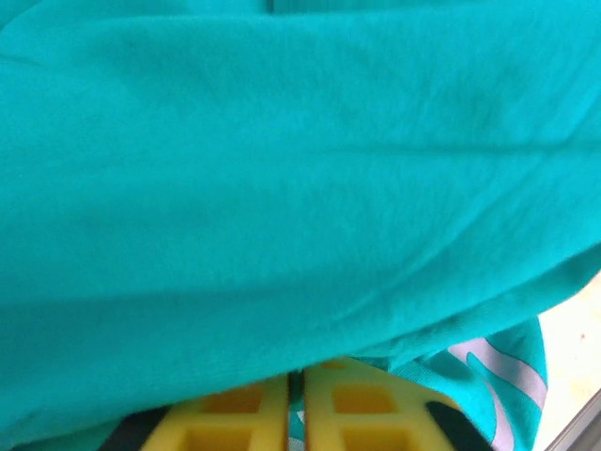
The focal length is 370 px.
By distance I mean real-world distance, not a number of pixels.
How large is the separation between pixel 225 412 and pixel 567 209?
8.6 cm

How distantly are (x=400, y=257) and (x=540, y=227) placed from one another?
3.5 cm

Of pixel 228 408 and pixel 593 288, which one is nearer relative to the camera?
pixel 228 408

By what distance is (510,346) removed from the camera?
0.172m

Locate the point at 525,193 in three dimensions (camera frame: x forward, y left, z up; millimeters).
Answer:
(87, -55, 8)

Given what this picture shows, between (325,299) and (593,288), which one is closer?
(325,299)

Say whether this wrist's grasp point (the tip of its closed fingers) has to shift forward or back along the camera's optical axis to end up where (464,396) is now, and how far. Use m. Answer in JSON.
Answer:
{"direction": "forward", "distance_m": 0.031}

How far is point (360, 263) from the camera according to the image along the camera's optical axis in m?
0.074

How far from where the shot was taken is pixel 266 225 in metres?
0.076

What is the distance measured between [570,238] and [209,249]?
7.9 cm

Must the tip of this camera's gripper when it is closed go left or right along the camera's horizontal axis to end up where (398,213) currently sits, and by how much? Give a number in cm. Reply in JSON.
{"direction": "right", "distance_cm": 2.2}

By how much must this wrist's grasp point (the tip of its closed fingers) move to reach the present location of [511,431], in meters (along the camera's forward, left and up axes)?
(0.058, -0.089, -0.050)

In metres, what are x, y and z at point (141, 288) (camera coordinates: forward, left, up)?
(0.071, 0.030, -0.012)

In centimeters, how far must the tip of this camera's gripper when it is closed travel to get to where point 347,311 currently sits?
3.2

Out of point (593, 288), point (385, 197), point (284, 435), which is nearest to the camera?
point (284, 435)

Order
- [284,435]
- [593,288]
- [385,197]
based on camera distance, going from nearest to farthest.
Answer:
[284,435]
[385,197]
[593,288]

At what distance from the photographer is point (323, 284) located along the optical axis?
0.072 metres

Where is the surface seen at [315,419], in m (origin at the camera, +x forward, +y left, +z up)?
(0.060, -0.003, -0.031)

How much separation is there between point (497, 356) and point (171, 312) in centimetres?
16.3

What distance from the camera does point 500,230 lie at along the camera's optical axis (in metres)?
0.082

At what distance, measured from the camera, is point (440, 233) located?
7.9cm

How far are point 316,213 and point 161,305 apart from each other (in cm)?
3.6

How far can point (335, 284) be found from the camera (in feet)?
0.236

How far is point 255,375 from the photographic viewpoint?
6.4 centimetres

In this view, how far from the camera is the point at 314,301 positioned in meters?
0.070
